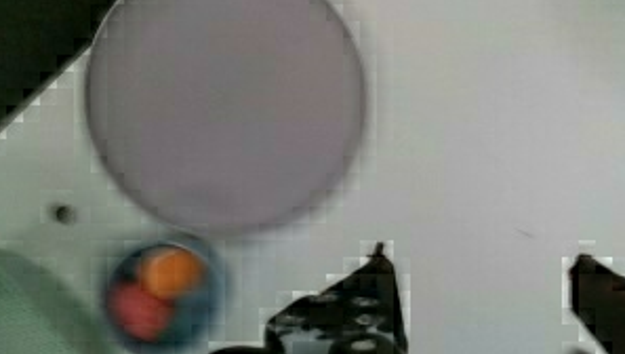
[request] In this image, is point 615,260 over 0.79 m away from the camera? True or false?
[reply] False.
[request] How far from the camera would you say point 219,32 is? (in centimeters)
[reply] 53.9 cm.
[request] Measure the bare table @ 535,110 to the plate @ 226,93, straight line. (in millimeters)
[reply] 264 mm.
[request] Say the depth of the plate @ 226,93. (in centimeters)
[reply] 54.2 cm.
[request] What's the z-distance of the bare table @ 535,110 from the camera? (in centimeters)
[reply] 54.7 cm.
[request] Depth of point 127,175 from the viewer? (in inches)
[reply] 21.7 in.
